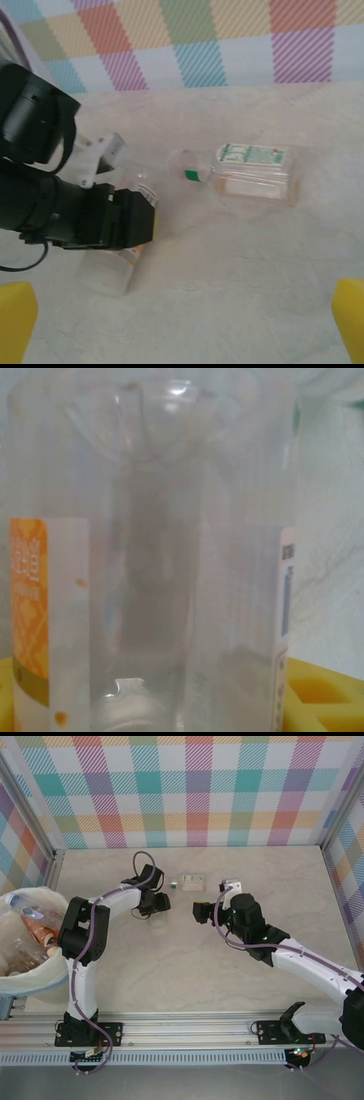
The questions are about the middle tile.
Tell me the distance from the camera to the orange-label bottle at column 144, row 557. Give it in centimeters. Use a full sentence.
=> The image puts the orange-label bottle at column 144, row 557 at a depth of 9.8 centimeters.
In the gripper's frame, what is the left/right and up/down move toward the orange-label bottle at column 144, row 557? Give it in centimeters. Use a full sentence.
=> The lateral and vertical move bringing the gripper in line with the orange-label bottle at column 144, row 557 is 0.1 centimeters to the right and 2.7 centimeters up.
